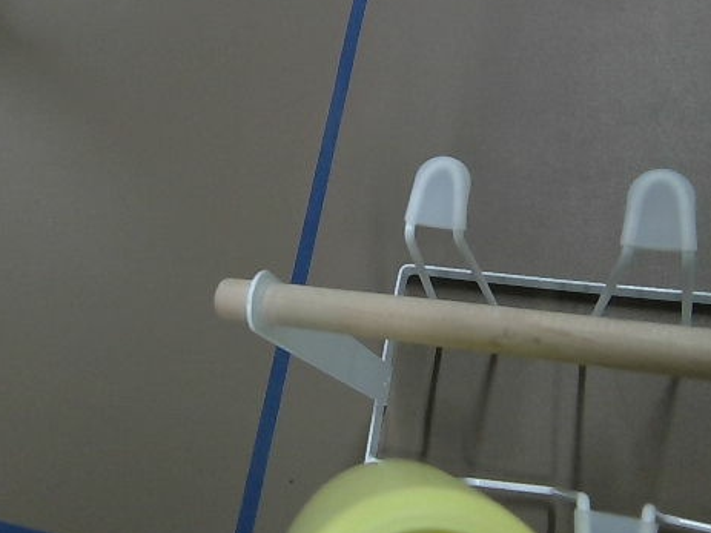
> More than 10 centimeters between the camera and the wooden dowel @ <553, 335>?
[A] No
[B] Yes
B
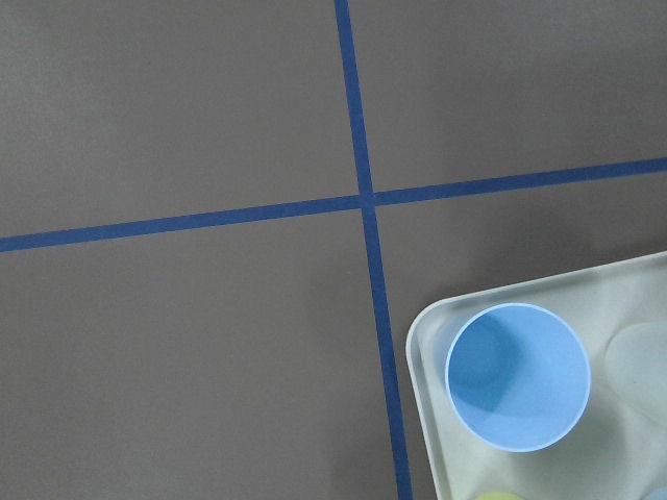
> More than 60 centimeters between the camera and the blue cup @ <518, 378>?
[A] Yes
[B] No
B
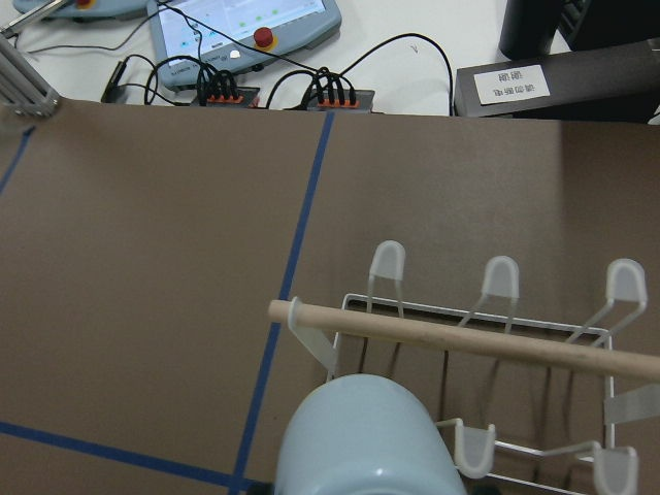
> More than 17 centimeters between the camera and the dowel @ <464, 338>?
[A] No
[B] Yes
B
